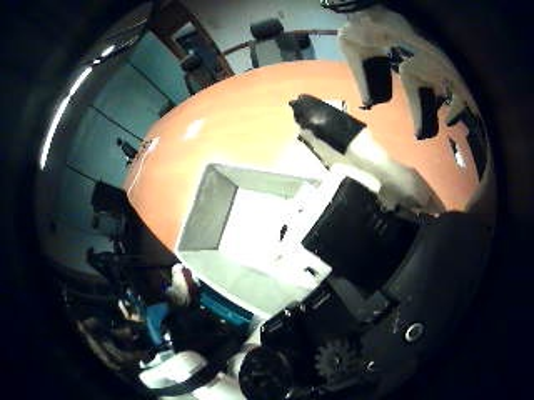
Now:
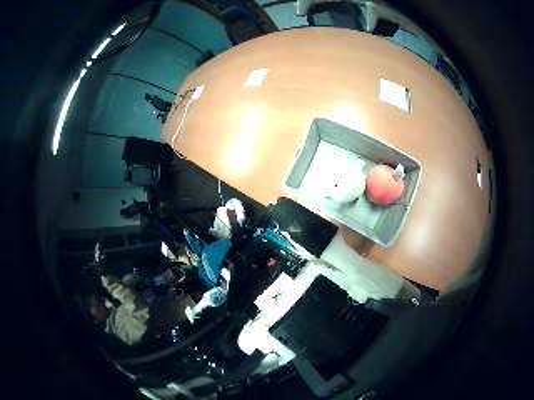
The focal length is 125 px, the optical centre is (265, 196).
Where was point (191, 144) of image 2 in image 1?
[141, 197]
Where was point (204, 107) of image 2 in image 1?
[155, 160]
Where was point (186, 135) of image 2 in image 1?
[138, 188]
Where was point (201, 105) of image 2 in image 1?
[153, 158]
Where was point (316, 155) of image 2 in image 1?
[233, 206]
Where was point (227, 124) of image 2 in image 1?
[167, 178]
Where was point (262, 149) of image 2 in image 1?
[189, 204]
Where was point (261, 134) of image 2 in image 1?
[189, 188]
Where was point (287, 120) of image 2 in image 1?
hidden
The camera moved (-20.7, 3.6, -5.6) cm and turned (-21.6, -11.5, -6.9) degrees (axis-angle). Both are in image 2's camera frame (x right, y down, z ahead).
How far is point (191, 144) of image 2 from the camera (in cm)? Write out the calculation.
Match in image 1: (141, 197)
Lens distortion: too large to triangulate
Depth ≈ 94.1 cm
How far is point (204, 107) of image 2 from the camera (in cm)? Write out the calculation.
Match in image 1: (155, 160)
Lens distortion: too large to triangulate
Depth ≈ 88.2 cm
